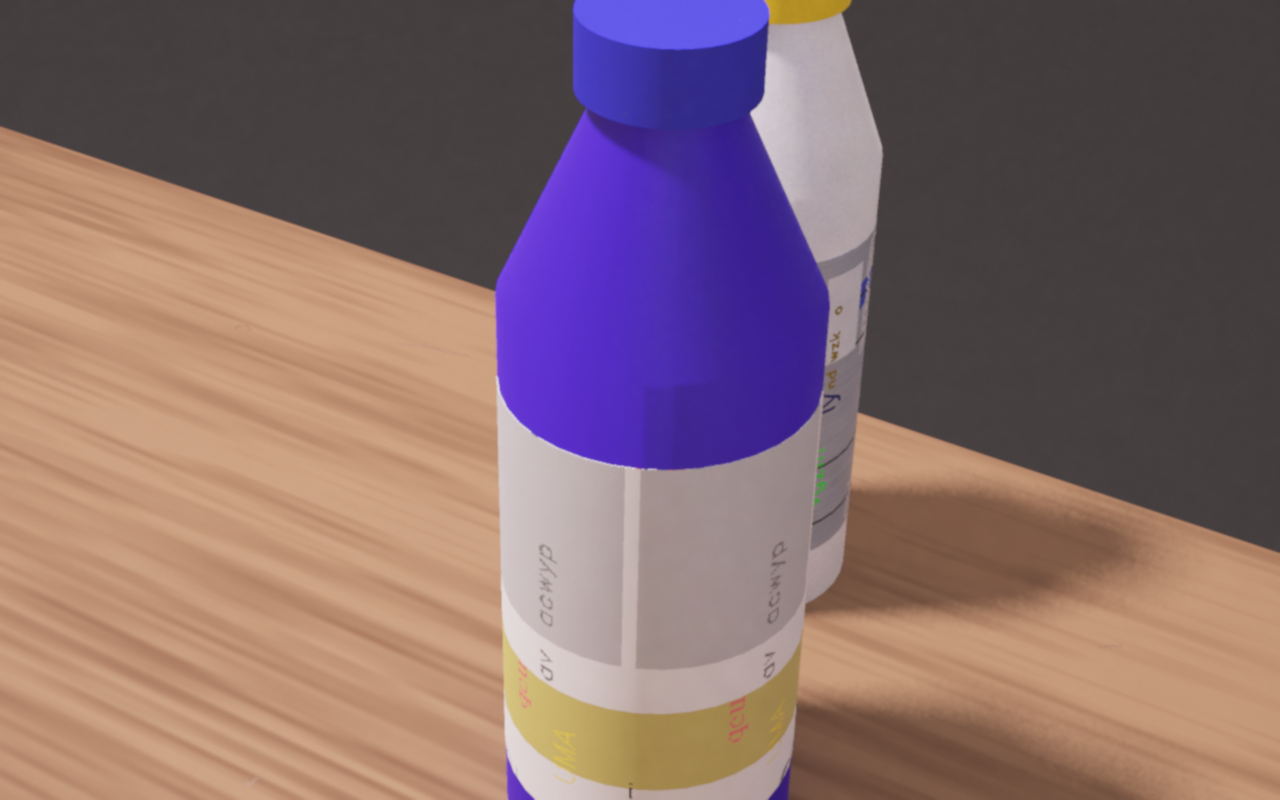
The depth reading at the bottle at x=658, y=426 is 311mm.
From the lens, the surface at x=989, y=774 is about 399mm away.
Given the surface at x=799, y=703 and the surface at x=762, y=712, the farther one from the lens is the surface at x=799, y=703.
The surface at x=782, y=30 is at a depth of 374mm.
